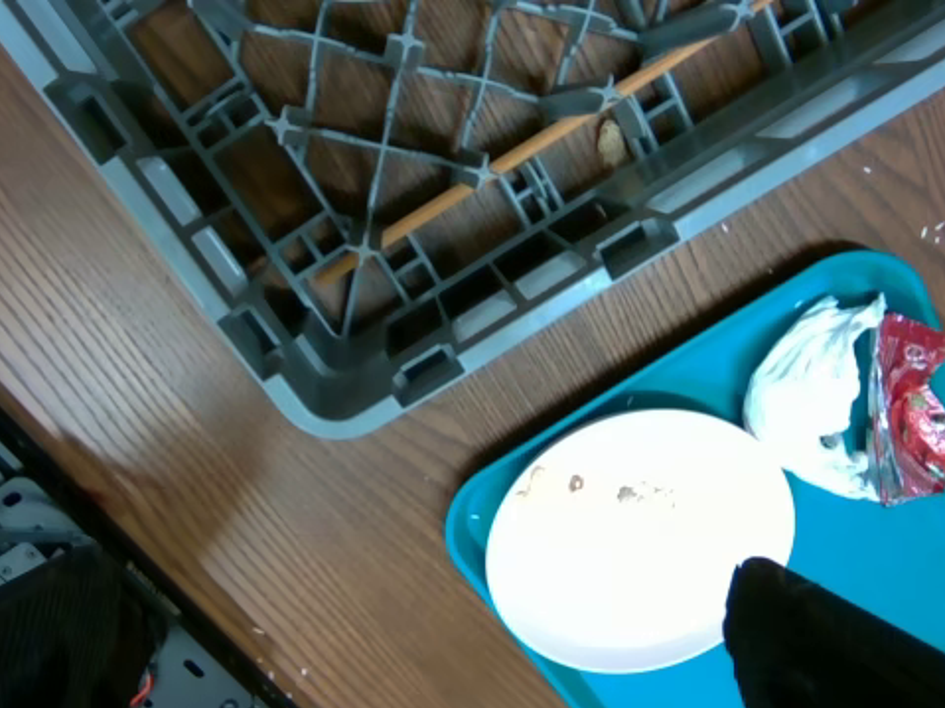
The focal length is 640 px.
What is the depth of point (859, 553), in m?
0.417
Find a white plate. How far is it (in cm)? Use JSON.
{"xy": [648, 501], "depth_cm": 38.9}
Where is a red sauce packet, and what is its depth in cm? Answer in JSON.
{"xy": [920, 460], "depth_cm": 37.7}
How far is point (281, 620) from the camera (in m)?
0.411
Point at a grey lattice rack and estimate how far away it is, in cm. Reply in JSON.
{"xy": [346, 373], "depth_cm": 29.4}
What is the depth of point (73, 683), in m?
0.085
